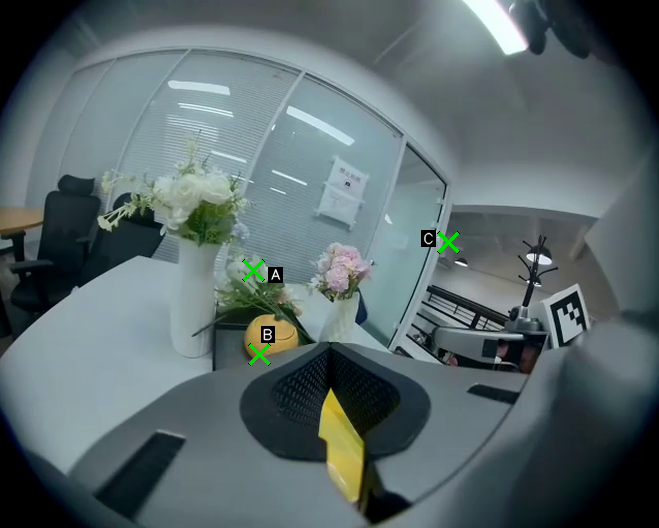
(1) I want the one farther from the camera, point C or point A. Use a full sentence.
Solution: Out of point C and point A, the one further from the camera is point C.
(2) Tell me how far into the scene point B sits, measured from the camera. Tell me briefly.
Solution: Point B lies at roughly 21.7 cm from the camera.
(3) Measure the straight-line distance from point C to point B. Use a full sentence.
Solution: In the real scene, point C and point B are separated by 492.3 cm, point to point.
